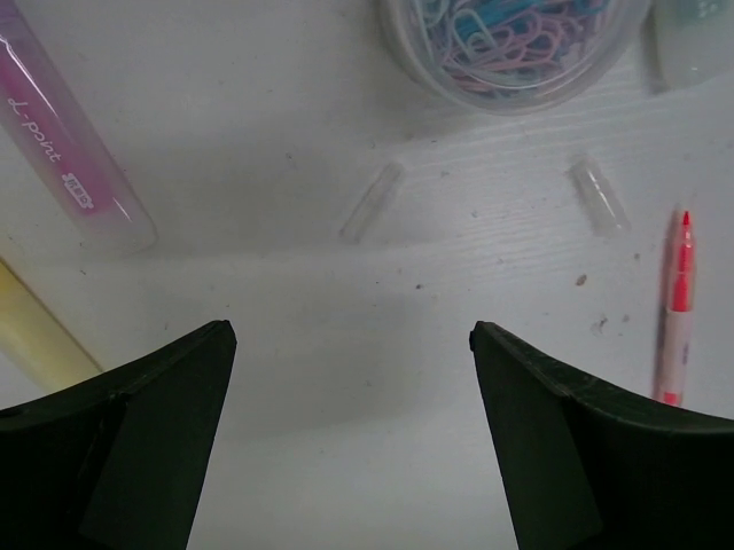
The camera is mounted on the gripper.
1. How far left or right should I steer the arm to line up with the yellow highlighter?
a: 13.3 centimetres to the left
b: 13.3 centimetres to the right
a
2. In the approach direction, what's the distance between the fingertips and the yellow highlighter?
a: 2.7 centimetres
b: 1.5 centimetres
b
